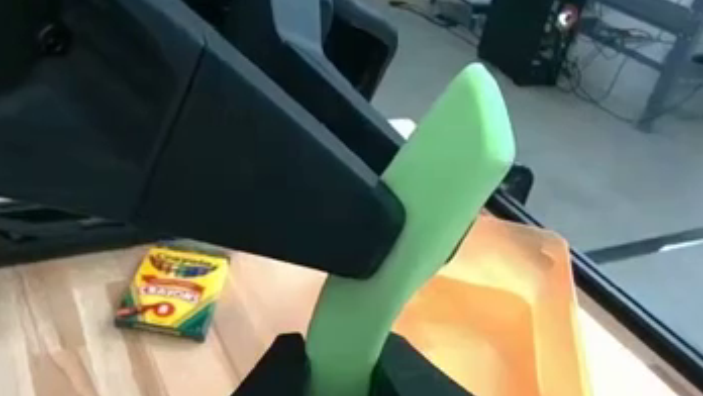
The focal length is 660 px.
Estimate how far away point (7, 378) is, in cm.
46.3
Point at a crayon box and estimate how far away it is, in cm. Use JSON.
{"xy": [176, 289], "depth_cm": 54.3}
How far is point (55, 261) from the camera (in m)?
0.571
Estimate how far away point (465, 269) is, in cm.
59.8
